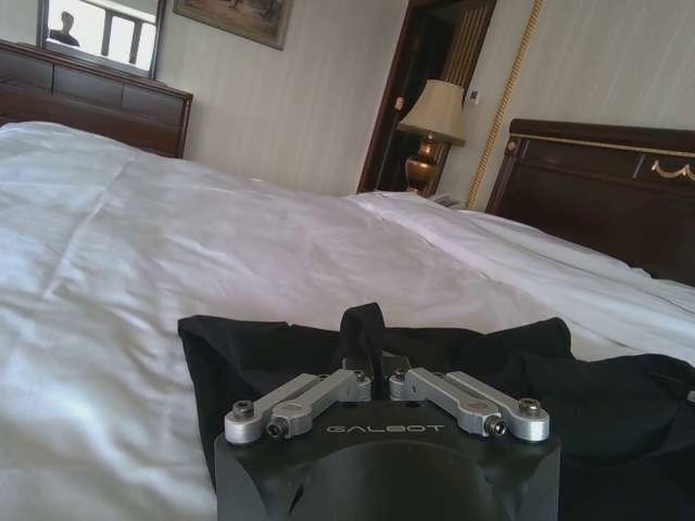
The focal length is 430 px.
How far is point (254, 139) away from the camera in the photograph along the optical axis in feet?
11.472

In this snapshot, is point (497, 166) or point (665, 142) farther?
point (497, 166)

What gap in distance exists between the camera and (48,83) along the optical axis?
2.462 metres

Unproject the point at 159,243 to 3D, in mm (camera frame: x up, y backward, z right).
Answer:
(32, -599, -268)

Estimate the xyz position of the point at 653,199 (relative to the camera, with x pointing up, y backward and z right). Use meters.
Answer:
(0.264, -1.656, 1.182)

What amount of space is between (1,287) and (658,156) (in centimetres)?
201.1

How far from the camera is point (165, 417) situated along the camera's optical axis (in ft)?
0.956

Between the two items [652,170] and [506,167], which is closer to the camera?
[652,170]

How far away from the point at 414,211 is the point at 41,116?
2383mm

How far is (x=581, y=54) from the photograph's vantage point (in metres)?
2.041

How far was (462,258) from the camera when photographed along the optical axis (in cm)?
116.2

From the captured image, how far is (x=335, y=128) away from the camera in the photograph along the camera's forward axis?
3.729 m

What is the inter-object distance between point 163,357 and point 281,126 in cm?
344.5

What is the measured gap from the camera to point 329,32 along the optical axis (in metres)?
3.432

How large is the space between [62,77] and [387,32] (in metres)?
2.457

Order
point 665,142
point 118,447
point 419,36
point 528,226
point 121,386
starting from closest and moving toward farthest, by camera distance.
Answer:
point 118,447 → point 121,386 → point 665,142 → point 528,226 → point 419,36

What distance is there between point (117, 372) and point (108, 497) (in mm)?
114

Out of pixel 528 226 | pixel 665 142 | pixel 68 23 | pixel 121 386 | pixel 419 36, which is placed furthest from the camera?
pixel 419 36

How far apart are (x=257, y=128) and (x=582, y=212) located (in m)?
2.533

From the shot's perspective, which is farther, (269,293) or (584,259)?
(584,259)

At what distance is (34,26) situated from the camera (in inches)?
106.13

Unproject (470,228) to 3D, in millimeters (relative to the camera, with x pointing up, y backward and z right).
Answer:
(116, -1300, 367)

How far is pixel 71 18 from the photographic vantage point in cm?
275.0
